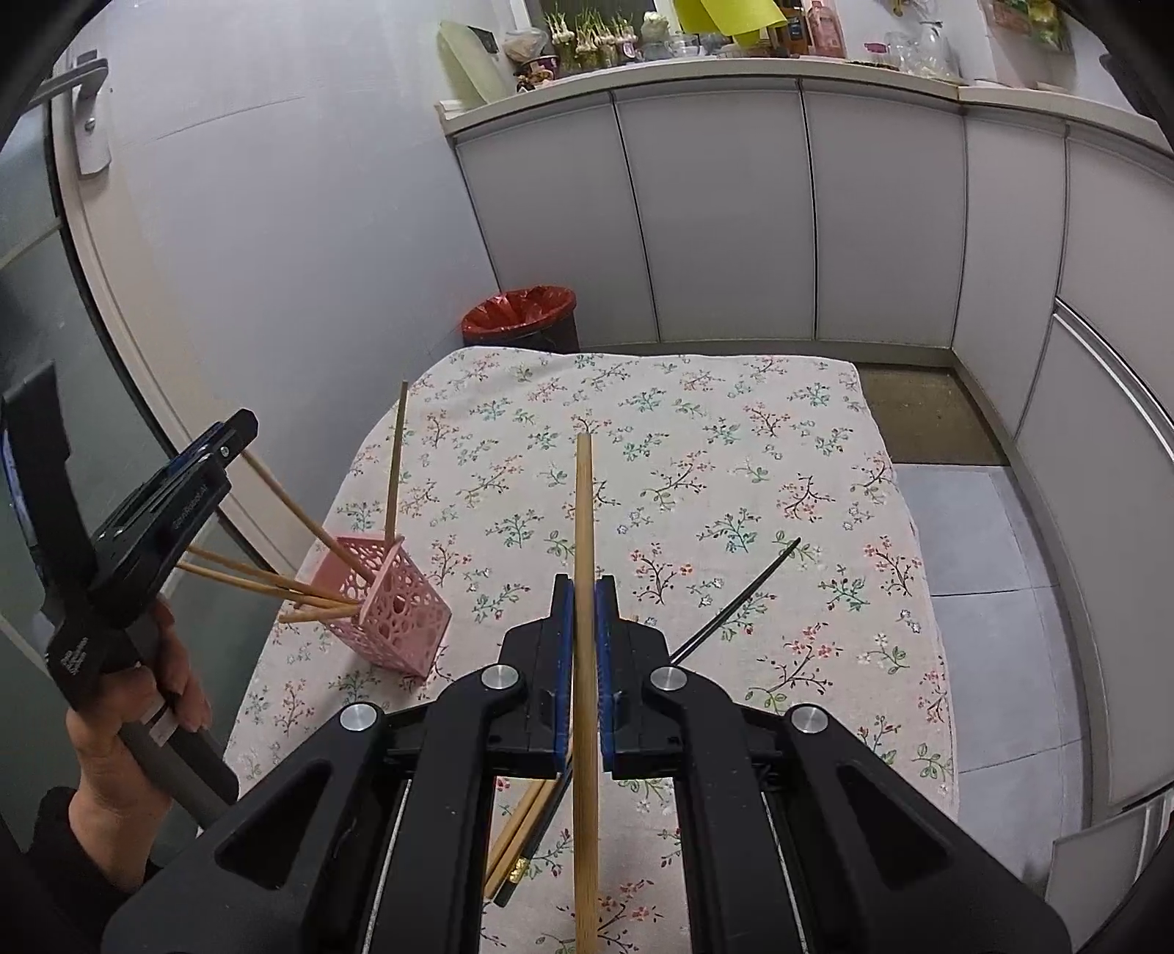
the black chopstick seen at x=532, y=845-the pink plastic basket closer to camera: black chopstick
